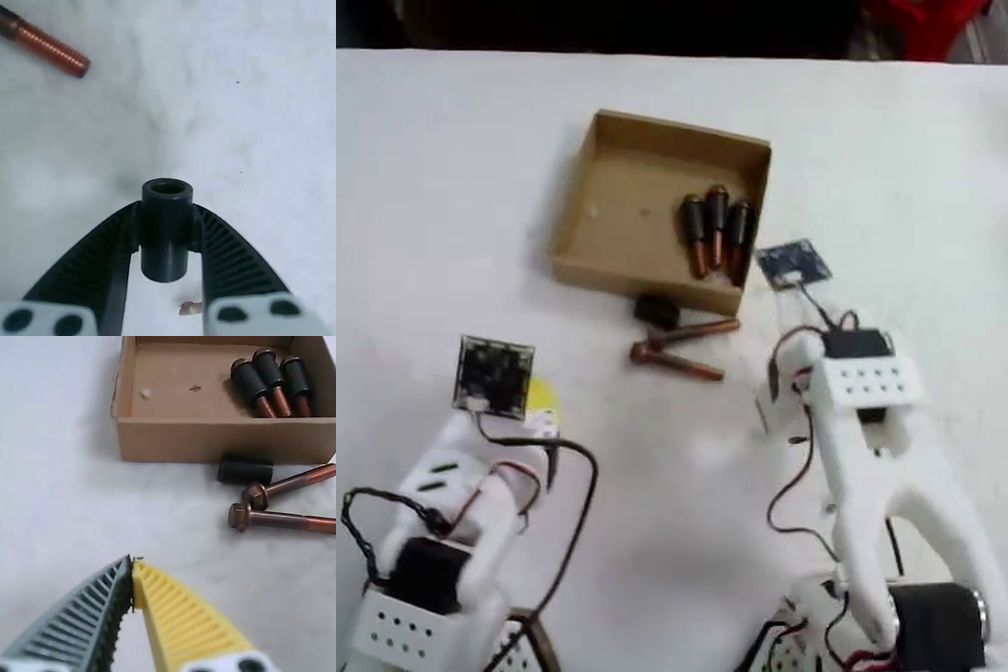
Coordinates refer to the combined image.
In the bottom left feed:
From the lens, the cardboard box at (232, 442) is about 0.29m away.
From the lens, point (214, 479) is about 0.31m away.
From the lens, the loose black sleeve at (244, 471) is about 0.29m away.
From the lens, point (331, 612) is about 0.25m away.
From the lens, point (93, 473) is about 0.29m away.
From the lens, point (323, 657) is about 0.23m away.
